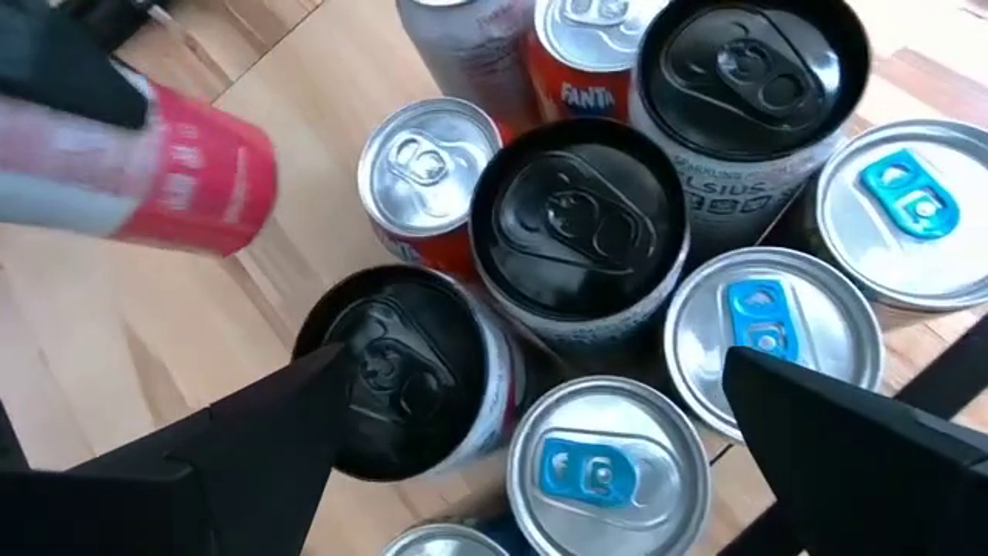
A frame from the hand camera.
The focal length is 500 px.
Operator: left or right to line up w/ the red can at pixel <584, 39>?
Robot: Right!
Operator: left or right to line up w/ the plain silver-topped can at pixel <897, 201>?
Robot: Right!
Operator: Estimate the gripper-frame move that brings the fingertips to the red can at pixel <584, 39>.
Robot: Move the gripper 2 cm right, 7 cm up and 10 cm forward.
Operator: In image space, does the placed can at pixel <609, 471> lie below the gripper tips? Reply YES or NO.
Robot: YES.
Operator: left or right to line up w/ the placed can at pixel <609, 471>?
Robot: Right!
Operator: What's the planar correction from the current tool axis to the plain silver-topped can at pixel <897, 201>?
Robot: Shift 9 cm right and 3 cm up.
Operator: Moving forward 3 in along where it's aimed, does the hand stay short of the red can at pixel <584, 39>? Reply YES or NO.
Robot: YES.
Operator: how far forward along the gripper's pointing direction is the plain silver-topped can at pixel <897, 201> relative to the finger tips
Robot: 4 cm ahead.
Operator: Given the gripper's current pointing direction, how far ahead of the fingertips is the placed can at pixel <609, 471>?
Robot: Estimated 1 cm.
